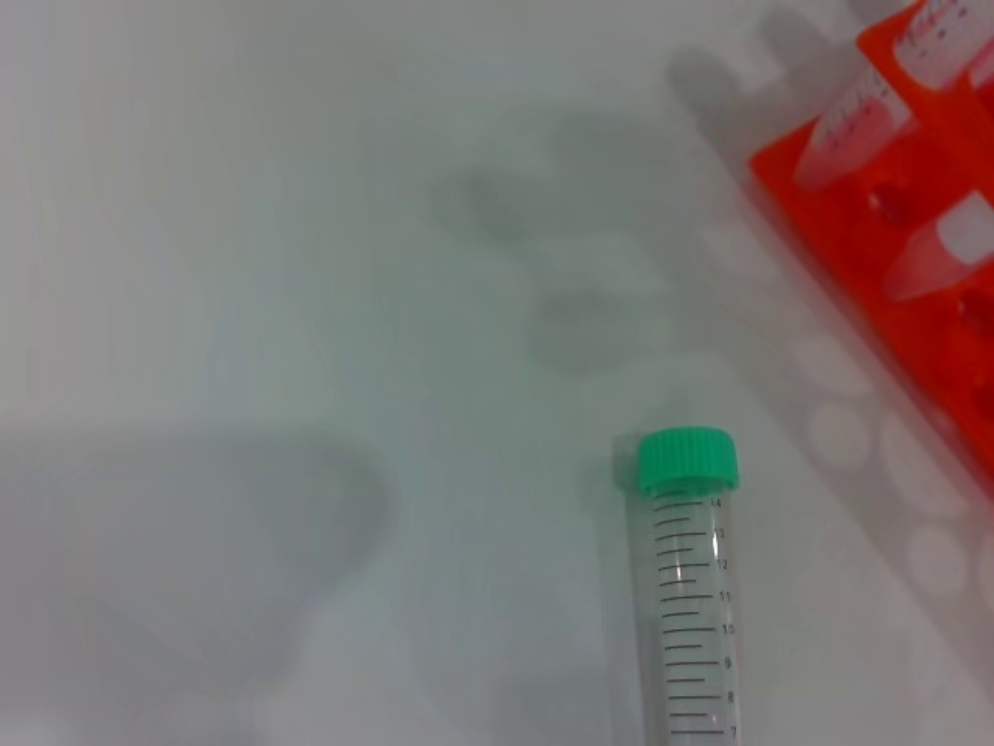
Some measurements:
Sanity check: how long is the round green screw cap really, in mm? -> 19 millimetres
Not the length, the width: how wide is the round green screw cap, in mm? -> 13 millimetres
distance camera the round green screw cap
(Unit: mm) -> 181 millimetres
